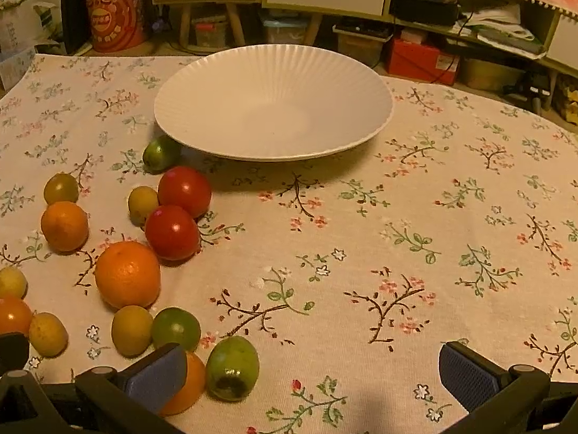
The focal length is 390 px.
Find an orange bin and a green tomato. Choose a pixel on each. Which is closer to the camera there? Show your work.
Orange bin: pixel (116, 7), depth ≈ 108.2 cm
Green tomato: pixel (232, 368), depth ≈ 18.1 cm
Comparison: 18.1 < 108.2
Closer: green tomato
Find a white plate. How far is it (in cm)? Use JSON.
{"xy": [258, 102], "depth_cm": 36.5}
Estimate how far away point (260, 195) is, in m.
0.29
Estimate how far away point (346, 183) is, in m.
0.31
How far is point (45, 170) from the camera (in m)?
0.30
